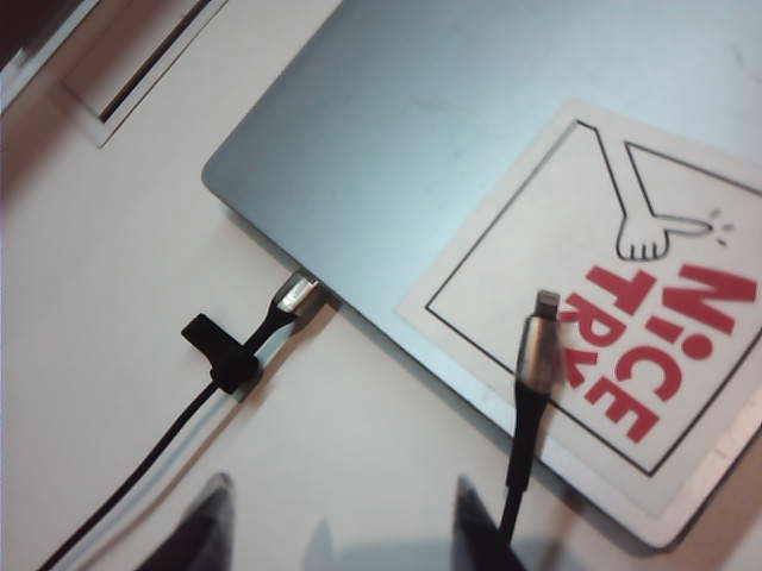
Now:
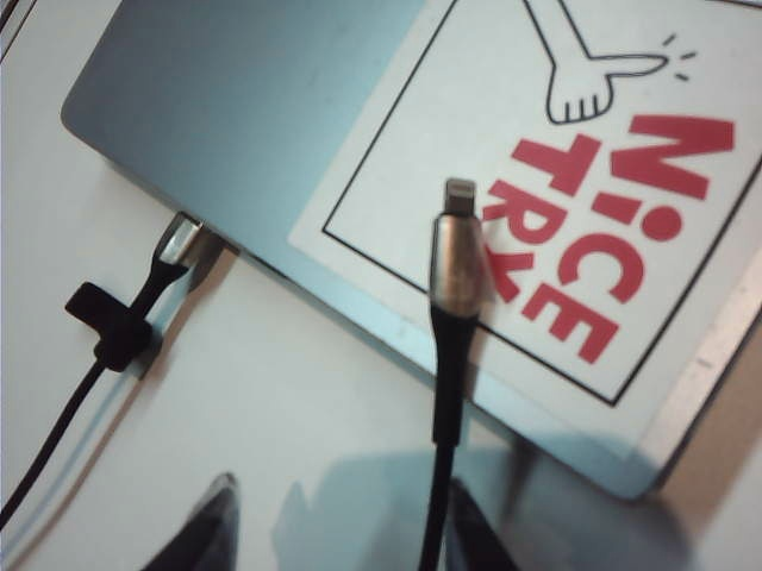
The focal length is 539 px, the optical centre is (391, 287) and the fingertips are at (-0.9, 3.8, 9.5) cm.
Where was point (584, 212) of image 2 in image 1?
[639, 328]
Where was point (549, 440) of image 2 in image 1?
[597, 496]
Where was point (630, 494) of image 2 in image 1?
[657, 543]
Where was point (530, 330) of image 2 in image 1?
[590, 410]
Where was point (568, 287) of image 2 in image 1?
[623, 383]
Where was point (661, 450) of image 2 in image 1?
[684, 513]
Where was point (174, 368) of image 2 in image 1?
[271, 397]
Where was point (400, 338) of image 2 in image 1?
[484, 402]
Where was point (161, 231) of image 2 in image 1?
[277, 282]
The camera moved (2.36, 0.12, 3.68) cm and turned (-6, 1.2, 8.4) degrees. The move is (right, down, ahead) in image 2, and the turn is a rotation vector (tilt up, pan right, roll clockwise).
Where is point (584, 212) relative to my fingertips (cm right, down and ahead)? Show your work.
In image 1: (639, 328)
Lens distortion: small
Without the rotation = (639, 328) rotated by (6, -1.2, -8.4) degrees = (625, 236)
Shift in x = 625 - 584 = 41 px
Pixels from centre = 625 - 391 = 234 px
Depth = (focal length * move right - pixels from centre * move ahead) / shift = (539 * 2.36 - 234 * 3.68) / 41 = (1272.04 - 861.12) / 41 = 410.92 / 41 = 10.0 cm
Right of the camera = (x - centre x) * depth / focal length = (584 - 391) * 10.0 / 539 = 3.6 cm
Down from the camera = (y - centre y) * depth / focal length = (212 - 287) * 10.0 / 539 = -1.4 cm
Offset = (right, down, depth) - fingertips = (3.6, -1.4, 10.0) - (-0.9, 3.8, 9.5) = (4.5, -5.2, 0.5) cm
Between the fingers? no
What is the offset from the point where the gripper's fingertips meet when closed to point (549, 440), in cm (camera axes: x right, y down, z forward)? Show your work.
In image 1: (597, 496)
Lens distortion: small
Without the rotation = (597, 496) rotated by (6, -1.2, -8.4) degrees = (601, 402)
Shift in x = 601 - 549 = 52 px
Pixels from centre = 601 - 391 = 210 px
Depth = (focal length * move right - pixels from centre * move ahead) / shift = (539 * 2.36 - 210 * 3.68) / 52 = (1272.04 - 772.8) / 52 = 499.24 / 52 = 9.6 cm
Right of the camera = (x - centre x) * depth / focal length = (549 - 391) * 9.6 / 539 = 2.8 cm
Down from the camera = (y - centre y) * depth / focal length = (440 - 287) * 9.6 / 539 = 2.7 cm
Offset = (right, down, depth) - fingertips = (2.8, 2.7, 9.6) - (-0.9, 3.8, 9.5) = (3.7, -1.1, 0.1) cm
Between the fingers? maybe
